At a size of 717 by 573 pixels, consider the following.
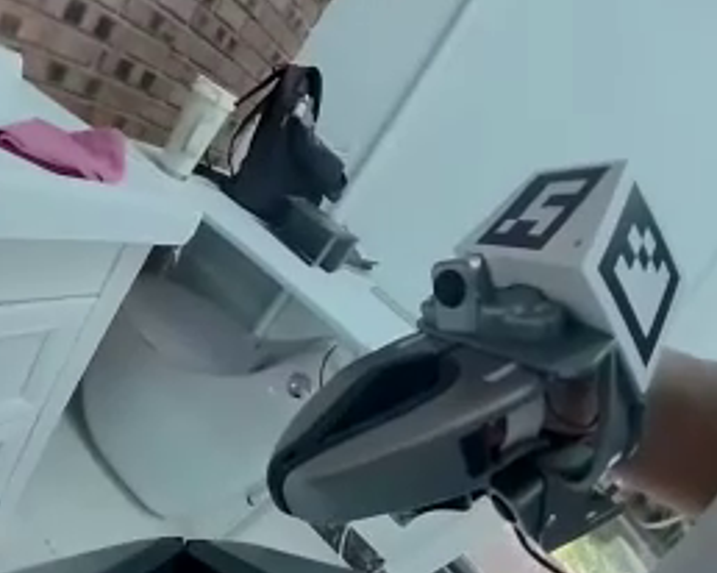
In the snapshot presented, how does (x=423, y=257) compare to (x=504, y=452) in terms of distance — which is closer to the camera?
(x=504, y=452)

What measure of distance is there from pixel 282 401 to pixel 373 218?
75.5 centimetres

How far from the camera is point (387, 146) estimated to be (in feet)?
4.574

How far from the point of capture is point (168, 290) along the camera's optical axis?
104.8cm

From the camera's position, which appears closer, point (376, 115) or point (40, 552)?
point (40, 552)

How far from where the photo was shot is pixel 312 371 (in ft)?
2.968

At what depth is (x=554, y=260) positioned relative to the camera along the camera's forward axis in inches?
7.14

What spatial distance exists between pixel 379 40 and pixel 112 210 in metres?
1.334

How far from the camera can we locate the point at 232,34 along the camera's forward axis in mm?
1171

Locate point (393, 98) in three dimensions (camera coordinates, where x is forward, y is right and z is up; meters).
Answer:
(1.395, 0.138, 0.601)

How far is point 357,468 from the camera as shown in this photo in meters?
0.141

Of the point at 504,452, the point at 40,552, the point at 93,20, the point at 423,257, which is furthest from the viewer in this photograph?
the point at 423,257

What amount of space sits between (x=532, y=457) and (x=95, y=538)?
37.43 inches

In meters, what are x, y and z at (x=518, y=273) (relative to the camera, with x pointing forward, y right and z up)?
(0.204, 0.073, 0.006)

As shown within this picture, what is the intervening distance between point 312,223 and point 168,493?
713mm

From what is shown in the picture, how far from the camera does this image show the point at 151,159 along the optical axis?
80.1 cm

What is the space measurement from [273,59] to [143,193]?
1.243m

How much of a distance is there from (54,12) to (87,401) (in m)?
0.934

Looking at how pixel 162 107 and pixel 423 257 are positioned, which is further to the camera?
pixel 423 257

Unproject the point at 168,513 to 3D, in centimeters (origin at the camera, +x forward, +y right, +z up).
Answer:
(84.4, -41.3, -54.8)

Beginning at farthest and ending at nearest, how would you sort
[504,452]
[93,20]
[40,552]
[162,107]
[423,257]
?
[423,257]
[162,107]
[93,20]
[40,552]
[504,452]

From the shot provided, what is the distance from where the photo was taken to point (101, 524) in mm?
745

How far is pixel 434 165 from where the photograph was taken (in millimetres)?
1370
